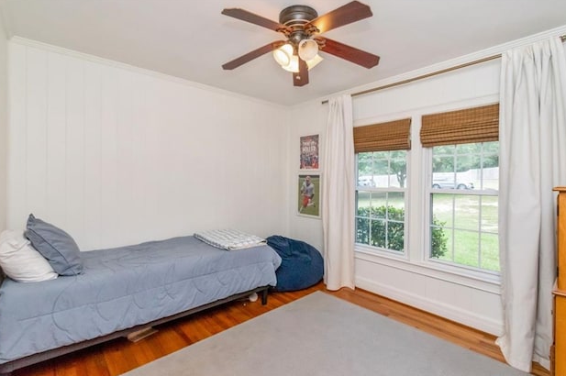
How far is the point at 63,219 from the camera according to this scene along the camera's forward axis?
2.56 m

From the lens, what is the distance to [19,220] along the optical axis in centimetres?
238

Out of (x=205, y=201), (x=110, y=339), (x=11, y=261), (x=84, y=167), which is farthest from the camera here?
(x=205, y=201)

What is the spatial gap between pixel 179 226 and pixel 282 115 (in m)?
2.21

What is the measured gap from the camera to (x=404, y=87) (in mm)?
3031

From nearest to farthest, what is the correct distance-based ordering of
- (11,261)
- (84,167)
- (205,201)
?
(11,261) < (84,167) < (205,201)

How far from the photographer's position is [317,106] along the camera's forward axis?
3.95 m

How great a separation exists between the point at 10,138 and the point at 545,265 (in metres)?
4.20

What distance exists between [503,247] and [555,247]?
1.05ft

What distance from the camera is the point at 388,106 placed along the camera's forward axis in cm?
317

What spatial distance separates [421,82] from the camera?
289cm

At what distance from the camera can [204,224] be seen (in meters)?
3.51

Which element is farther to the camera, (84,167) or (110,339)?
(84,167)

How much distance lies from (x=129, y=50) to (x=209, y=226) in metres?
2.02

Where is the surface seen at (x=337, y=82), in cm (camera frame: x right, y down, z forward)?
(62, -121, 328)

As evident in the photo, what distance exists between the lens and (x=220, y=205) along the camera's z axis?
3.65 metres

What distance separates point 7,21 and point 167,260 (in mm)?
2109

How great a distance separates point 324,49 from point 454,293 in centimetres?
249

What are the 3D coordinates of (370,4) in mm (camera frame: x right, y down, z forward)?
(555, -1170, 1816)

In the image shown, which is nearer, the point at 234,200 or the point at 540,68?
the point at 540,68

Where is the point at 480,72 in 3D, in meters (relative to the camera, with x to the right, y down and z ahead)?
(1.73, -1.01, 2.50)

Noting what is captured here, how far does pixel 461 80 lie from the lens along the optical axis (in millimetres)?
2607

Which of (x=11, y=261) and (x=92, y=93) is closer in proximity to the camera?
(x=11, y=261)
